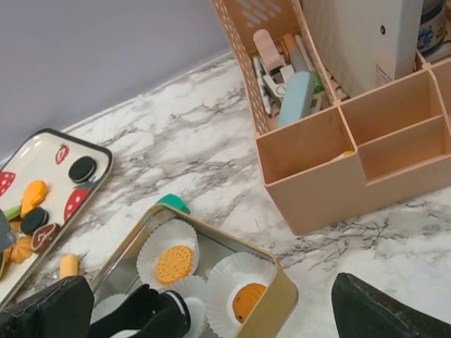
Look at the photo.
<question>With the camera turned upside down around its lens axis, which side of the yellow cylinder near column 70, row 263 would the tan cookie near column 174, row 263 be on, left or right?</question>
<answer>Left.</answer>
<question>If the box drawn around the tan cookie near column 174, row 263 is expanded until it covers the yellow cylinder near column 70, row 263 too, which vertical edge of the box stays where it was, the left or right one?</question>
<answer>Right.</answer>
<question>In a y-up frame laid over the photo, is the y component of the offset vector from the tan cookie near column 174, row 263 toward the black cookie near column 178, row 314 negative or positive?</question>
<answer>Negative.</answer>
